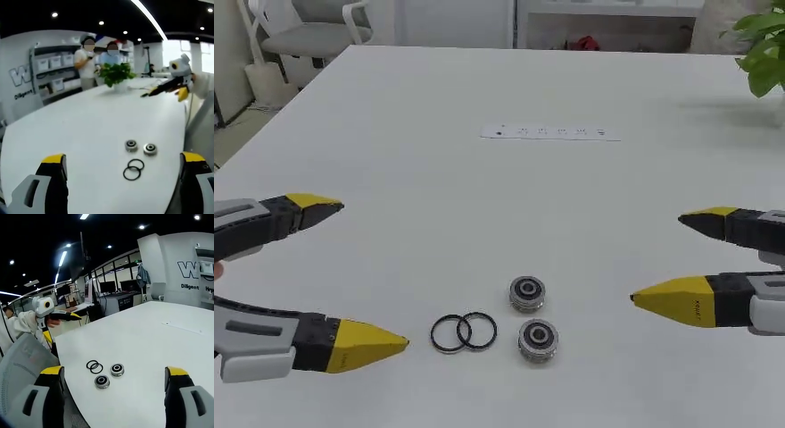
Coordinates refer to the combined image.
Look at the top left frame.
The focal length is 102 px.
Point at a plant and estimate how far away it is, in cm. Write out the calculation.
Position in the image: (116, 74)
Edges: (102, 77), (130, 66)
Size in pixels = √((130 − 102)² + (77 − 66)²) = 30 px
Actual size ≈ 28.1 cm
Depth = focal length × actual size / size in pixels = 102 × 28.1 / 30 = 95.5 cm
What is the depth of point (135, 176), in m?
0.21
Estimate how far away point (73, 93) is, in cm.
265.8
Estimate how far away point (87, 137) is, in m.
0.38
